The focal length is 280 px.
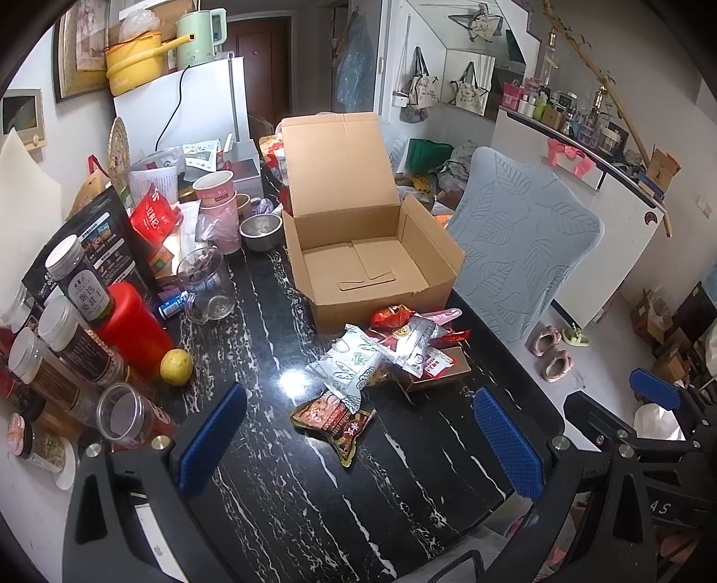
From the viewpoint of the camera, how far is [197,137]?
0.759 m

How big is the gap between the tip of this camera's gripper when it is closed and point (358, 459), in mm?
253

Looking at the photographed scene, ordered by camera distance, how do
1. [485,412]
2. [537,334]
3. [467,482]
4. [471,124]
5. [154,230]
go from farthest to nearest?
[471,124] → [537,334] → [154,230] → [467,482] → [485,412]

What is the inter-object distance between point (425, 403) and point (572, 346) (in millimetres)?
1502

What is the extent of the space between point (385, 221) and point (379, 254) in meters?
0.080

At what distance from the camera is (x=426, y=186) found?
6.863 ft

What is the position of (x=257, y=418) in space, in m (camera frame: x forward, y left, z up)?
(0.345, 0.140, -0.162)

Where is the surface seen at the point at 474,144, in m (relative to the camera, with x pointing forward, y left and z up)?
(1.769, -0.927, 1.252)

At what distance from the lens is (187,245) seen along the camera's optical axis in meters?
0.450

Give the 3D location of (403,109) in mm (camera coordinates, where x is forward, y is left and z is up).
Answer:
(1704, -353, 1483)

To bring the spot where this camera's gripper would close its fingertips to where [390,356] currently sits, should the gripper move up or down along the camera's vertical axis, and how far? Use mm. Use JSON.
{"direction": "down", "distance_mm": 28}

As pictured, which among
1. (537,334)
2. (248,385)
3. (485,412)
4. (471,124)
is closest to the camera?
(485,412)

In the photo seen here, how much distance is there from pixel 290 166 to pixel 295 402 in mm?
444

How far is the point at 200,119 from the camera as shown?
2.350 ft

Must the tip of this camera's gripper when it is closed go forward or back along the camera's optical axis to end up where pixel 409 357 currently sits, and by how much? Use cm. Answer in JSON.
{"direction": "forward", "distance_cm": 18.9}

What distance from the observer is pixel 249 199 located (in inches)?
23.02

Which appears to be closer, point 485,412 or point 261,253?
point 485,412

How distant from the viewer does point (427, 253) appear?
50.1cm

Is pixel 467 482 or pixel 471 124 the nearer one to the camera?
pixel 467 482

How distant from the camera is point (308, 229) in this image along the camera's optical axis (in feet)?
1.768

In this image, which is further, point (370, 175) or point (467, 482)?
point (370, 175)

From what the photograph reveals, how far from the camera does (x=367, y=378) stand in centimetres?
33.8

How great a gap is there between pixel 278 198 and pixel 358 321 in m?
0.497

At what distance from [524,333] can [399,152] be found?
608mm

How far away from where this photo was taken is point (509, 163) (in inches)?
24.89

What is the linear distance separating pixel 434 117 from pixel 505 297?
77.20 inches

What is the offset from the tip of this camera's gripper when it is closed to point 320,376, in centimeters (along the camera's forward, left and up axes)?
(21.6, 4.7, -6.1)
